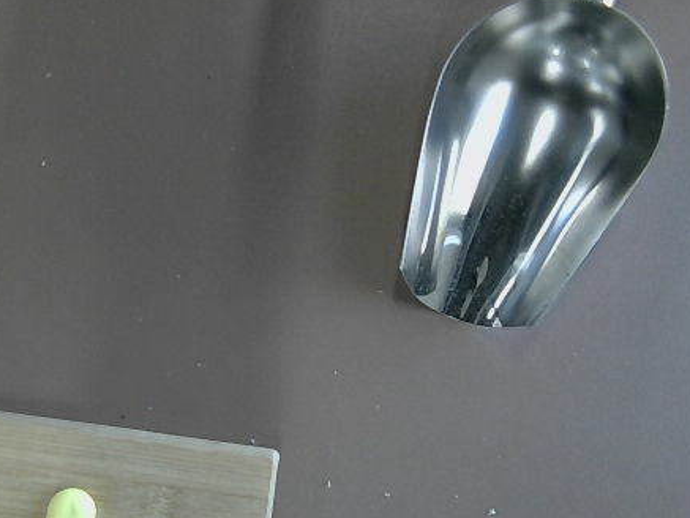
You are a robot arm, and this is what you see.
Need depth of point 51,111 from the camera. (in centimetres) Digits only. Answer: 35.6
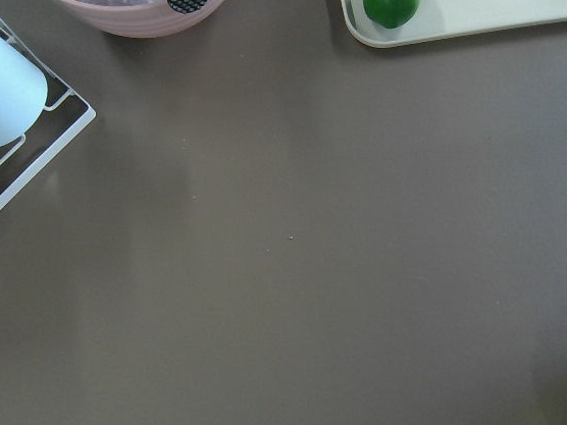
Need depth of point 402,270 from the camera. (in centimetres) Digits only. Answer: 39.8
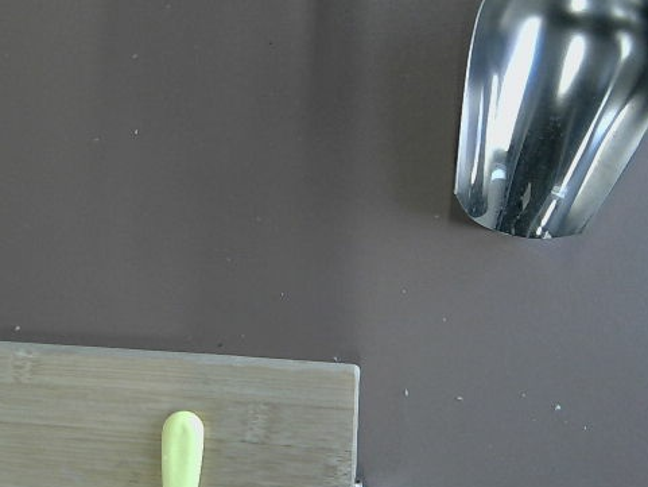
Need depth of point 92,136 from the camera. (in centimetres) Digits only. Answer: 35.5
